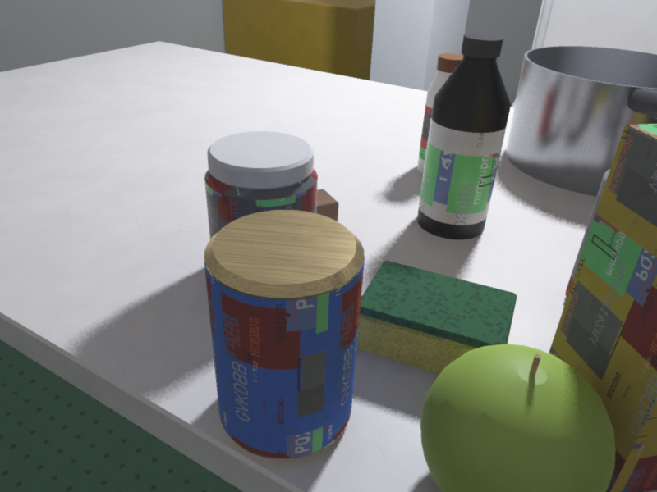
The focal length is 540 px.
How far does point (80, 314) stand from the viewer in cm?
36.9

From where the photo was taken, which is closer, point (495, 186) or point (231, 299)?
point (231, 299)

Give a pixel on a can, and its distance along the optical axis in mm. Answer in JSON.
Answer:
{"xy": [284, 329], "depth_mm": 227}

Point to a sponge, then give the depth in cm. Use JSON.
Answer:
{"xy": [430, 316], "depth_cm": 32.4}

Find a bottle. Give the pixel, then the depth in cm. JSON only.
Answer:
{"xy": [465, 143], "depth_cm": 43.0}

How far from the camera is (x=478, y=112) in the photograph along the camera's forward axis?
1.366ft

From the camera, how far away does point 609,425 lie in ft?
0.74

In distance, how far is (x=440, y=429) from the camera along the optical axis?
23.0cm

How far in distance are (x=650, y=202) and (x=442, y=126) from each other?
0.761ft

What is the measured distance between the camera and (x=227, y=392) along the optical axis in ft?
0.86

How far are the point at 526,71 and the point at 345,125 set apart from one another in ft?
0.79

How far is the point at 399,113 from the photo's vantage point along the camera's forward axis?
0.78 m

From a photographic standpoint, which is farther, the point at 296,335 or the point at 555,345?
the point at 555,345

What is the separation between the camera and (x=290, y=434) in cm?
26.2

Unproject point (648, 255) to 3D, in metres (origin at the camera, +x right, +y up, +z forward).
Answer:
(0.134, -0.004, 0.224)

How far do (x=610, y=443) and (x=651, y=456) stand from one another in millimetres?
48

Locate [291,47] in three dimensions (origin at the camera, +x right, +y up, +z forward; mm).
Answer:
(-161, 871, 2361)

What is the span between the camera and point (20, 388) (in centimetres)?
124.6

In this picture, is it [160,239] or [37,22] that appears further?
[37,22]

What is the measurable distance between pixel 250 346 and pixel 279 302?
3.0cm
